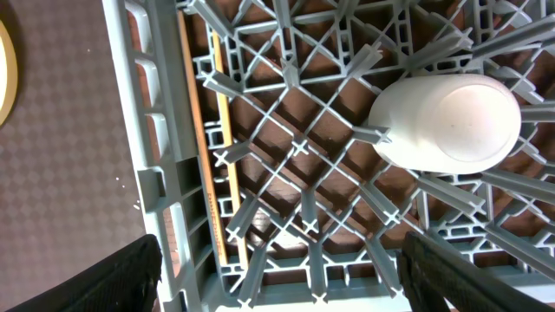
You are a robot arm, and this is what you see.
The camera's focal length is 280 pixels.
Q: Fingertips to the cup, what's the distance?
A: 128 mm
